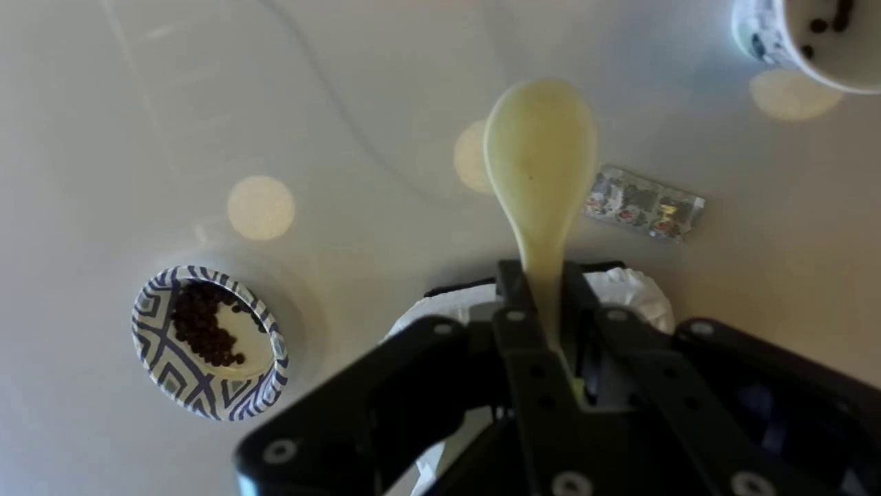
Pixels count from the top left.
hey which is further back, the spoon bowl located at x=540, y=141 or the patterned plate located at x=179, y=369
the patterned plate

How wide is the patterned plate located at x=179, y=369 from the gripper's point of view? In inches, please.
around 5.9 in

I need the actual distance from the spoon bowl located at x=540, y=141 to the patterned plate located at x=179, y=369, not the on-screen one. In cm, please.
around 44.4 cm

